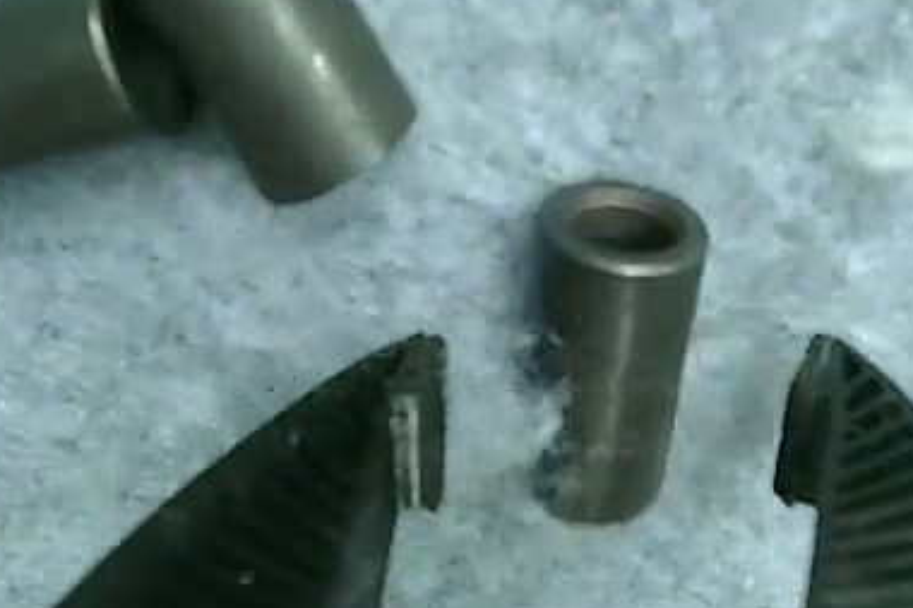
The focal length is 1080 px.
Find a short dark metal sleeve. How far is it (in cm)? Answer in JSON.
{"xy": [625, 282], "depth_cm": 10.4}
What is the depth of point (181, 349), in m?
0.129
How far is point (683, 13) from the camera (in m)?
0.110
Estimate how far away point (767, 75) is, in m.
0.112
